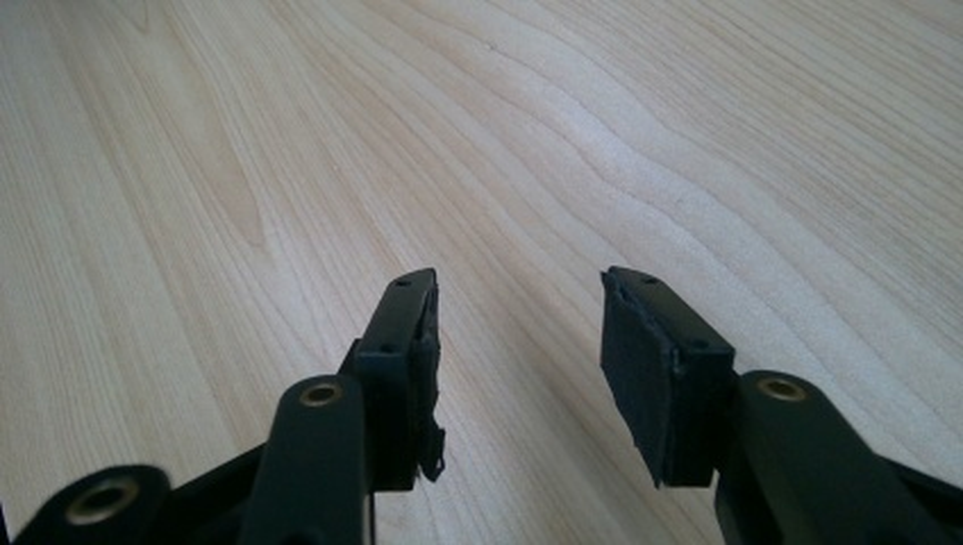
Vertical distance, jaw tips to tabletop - 1.5 in
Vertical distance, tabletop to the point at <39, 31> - 0.0 in
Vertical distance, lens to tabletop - 5.7 in
